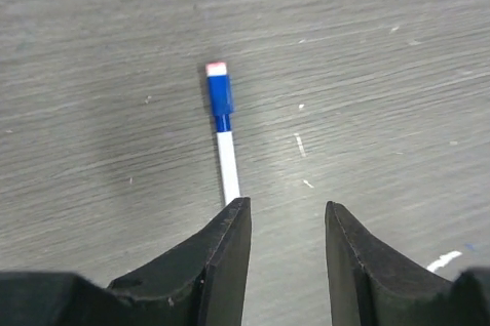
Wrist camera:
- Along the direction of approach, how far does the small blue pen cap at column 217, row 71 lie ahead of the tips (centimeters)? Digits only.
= 10.3
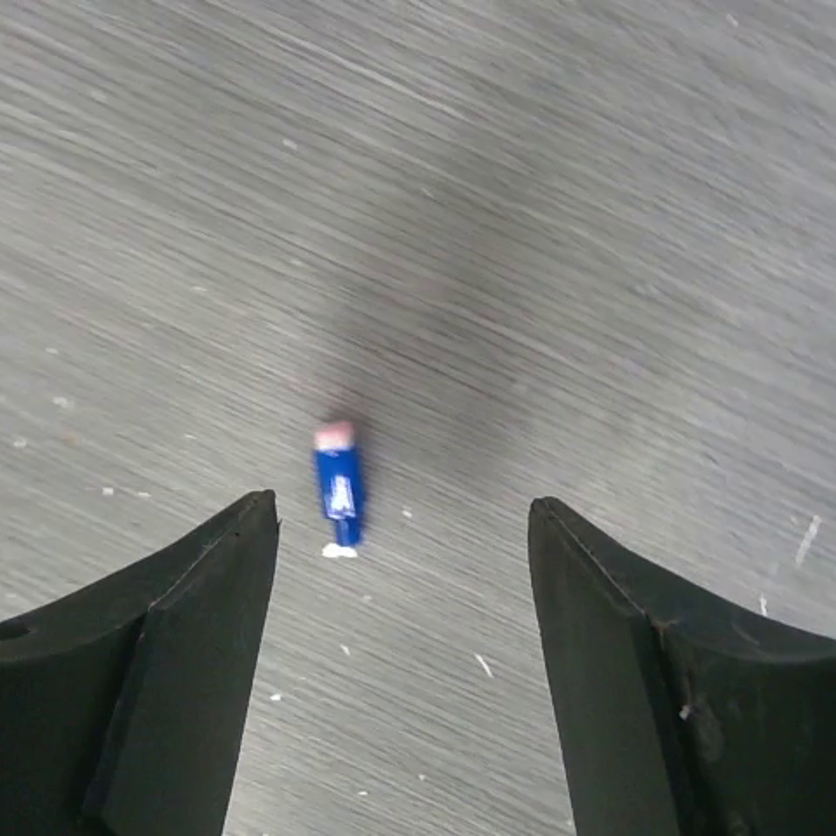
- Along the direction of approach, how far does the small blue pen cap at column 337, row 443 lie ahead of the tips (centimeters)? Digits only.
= 5.4
